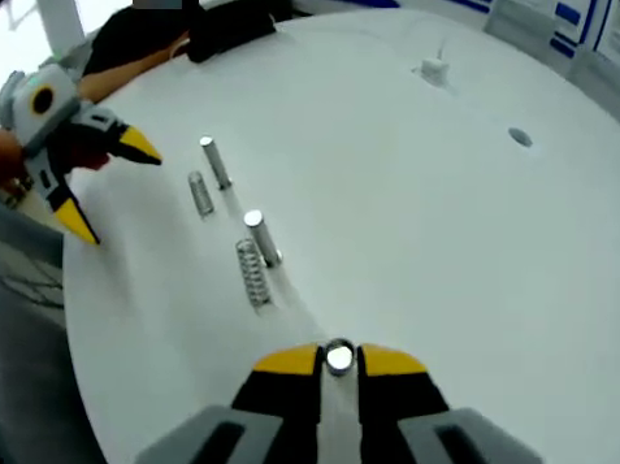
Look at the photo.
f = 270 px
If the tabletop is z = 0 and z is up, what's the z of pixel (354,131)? Pixel (354,131) is 0.000 m above the tabletop.
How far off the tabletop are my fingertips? To bring its tips level with the tabletop, the hand must descend 0.052 m.
